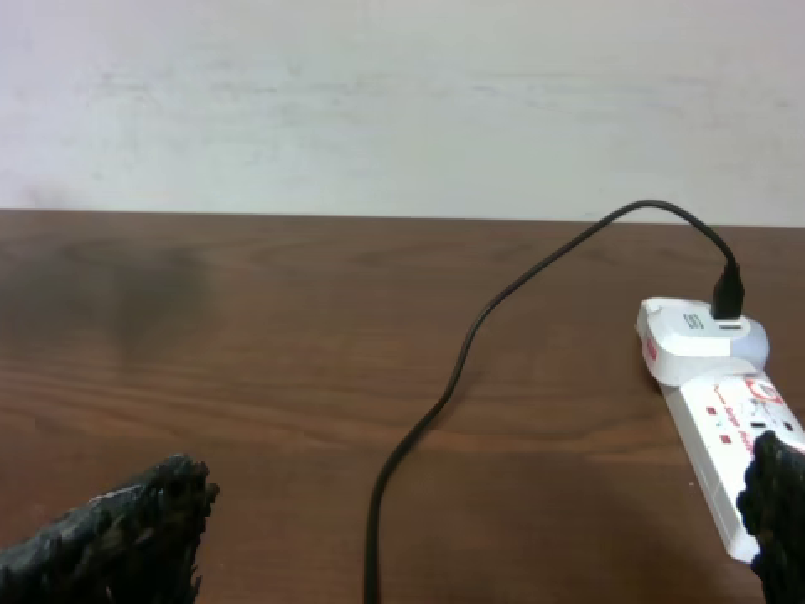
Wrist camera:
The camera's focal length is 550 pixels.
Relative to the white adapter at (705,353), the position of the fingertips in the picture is lower.
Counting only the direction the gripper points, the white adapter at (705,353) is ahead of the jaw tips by 212 mm.
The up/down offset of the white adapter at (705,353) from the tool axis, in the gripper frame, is 93 mm down.
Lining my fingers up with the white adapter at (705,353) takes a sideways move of 146 mm right.
